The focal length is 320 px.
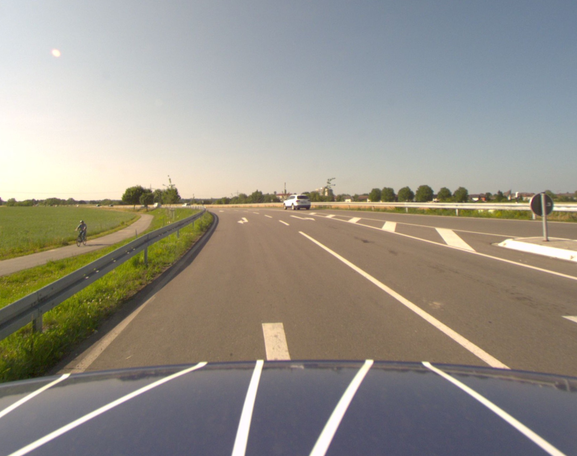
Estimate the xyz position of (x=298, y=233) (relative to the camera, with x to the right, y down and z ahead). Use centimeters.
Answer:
(37, 21, 1386)

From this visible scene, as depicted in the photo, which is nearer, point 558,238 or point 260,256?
point 260,256

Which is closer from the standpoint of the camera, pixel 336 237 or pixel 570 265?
pixel 570 265

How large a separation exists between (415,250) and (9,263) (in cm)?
1734

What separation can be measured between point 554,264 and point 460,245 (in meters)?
2.77

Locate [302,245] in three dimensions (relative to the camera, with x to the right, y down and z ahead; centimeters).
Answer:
(42, 55, 1081)

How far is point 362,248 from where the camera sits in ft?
32.9

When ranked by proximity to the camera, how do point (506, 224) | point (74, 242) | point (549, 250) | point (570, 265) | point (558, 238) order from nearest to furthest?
1. point (570, 265)
2. point (549, 250)
3. point (558, 238)
4. point (506, 224)
5. point (74, 242)

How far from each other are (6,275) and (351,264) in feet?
39.8

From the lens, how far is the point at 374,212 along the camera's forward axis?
2632 cm

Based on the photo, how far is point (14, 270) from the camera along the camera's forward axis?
12.1 metres

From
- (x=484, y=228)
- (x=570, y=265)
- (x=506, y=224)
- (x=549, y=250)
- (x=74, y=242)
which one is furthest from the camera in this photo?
(x=74, y=242)

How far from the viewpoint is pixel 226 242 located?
1200 cm

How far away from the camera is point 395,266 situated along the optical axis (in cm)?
771

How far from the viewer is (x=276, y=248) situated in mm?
10480

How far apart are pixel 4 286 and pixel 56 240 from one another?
1387 centimetres

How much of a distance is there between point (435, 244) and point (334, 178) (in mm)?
35173

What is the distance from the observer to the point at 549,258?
792 cm

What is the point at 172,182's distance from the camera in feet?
132

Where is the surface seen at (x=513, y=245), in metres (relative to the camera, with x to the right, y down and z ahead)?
(5.99, 0.42, 9.35)

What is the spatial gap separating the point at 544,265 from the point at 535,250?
114cm

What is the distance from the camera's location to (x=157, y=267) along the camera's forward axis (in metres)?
7.40

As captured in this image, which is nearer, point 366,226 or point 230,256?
point 230,256
